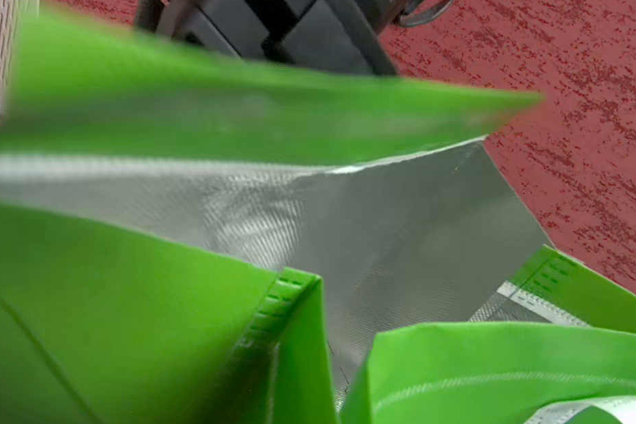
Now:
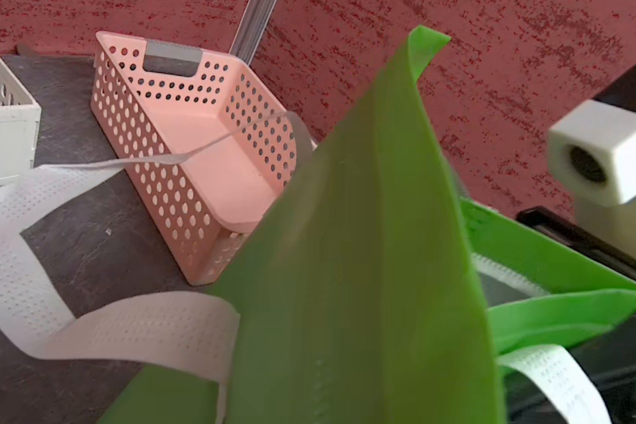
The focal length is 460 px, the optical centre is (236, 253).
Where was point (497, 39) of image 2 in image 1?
[538, 92]
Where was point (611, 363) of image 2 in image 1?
moved
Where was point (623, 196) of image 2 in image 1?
moved
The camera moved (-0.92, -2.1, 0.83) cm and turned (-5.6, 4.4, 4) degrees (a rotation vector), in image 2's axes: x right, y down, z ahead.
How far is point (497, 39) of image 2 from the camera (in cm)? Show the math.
Match in image 1: (538, 92)
Lens distortion: small, but non-square pixels can throw off triangulation
Depth by eye ≈ 63.1 cm
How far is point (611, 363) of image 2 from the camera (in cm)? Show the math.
Match in image 1: it moved, so can't triangulate
Depth by eye ≈ 18.4 cm
